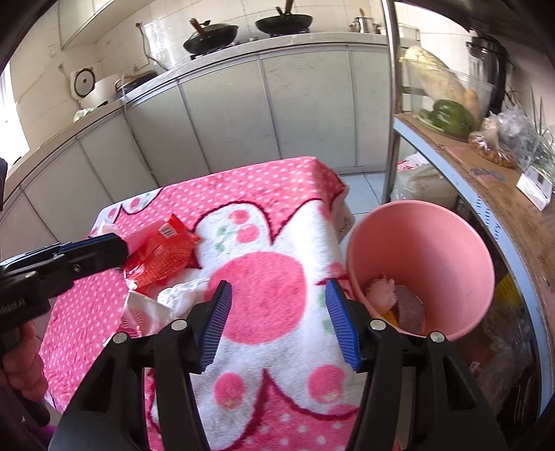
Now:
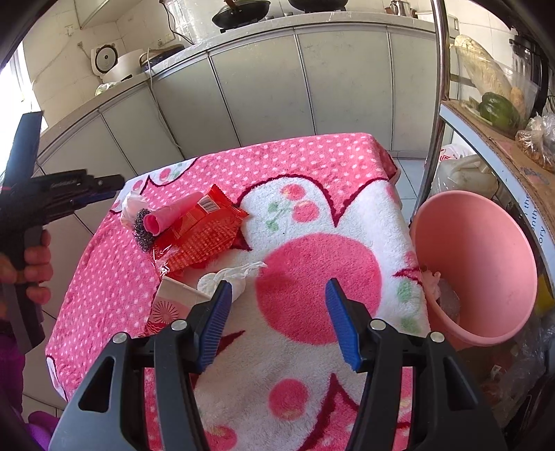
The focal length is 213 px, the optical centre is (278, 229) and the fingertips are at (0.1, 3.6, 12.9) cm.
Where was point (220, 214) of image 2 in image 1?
[177, 239]
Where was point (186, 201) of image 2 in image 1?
[151, 227]
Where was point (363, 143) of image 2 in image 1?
[305, 166]
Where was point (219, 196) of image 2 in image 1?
[177, 224]
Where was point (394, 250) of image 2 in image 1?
[318, 262]
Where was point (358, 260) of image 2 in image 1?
[289, 272]
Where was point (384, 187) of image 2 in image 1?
[316, 206]
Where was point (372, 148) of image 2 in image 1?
[312, 170]
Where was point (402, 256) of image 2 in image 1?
[325, 267]
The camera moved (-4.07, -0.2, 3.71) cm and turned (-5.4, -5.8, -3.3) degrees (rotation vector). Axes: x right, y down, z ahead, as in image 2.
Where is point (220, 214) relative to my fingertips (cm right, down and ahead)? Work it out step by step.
Same point in image 1: (177, 239)
Lens distortion: too large to triangulate
Depth by eye: about 23.2 cm
Right of the camera: about -6.5 cm
Down from the camera: about -1.7 cm
Offset = (right, down, depth) - fingertips = (-6.5, -1.7, 23.2) - (0.1, 3.6, 12.9) = (-6.6, -5.3, 10.3) cm
Would closing now pinch that exact spot? no
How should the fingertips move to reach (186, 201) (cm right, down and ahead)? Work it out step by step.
Same point in image 1: (151, 227)
Lens distortion: too large to triangulate
Depth by eye: about 24.4 cm
Right of the camera: about -11.4 cm
Down from the camera: about -3.5 cm
Offset = (right, down, depth) - fingertips = (-11.4, -3.5, 24.4) - (0.1, 3.6, 12.9) = (-11.5, -7.1, 11.5) cm
Would closing now pinch that exact spot? no
